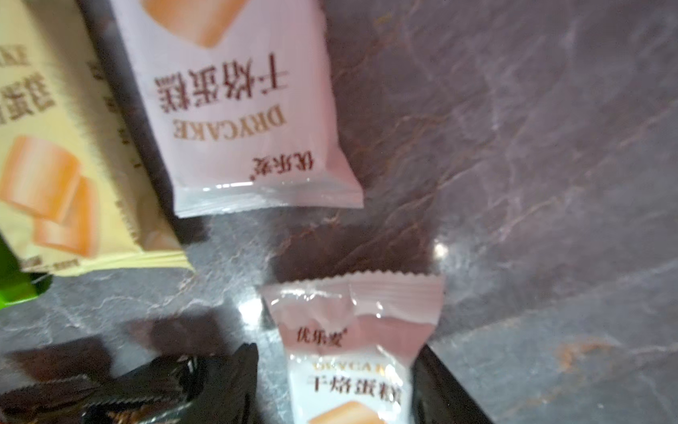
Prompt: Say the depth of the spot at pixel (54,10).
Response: 59 millimeters

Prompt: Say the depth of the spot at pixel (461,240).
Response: 87 millimeters

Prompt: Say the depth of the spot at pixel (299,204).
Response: 79 millimeters

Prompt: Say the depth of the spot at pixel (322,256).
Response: 91 millimeters

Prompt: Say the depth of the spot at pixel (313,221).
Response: 87 millimeters

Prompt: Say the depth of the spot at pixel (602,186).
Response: 79 millimeters

